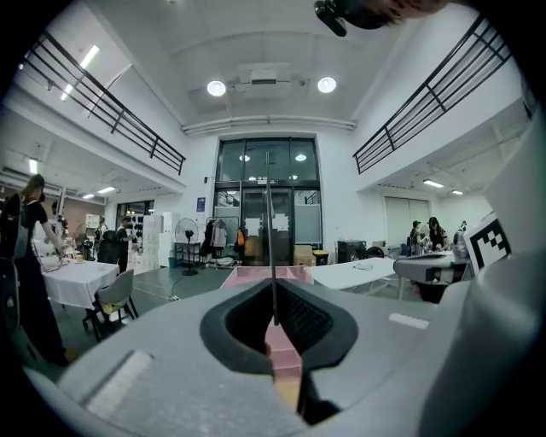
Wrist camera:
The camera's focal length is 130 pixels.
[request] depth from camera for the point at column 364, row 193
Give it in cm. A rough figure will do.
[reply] About 366 cm.
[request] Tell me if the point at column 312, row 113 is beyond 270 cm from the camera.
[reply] Yes.
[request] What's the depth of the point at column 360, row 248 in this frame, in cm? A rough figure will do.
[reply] About 276 cm.
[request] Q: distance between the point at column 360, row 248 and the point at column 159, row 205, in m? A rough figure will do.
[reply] About 6.32 m.
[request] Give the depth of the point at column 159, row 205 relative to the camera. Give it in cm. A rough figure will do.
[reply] About 368 cm.
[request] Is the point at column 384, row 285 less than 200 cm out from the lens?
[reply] Yes.
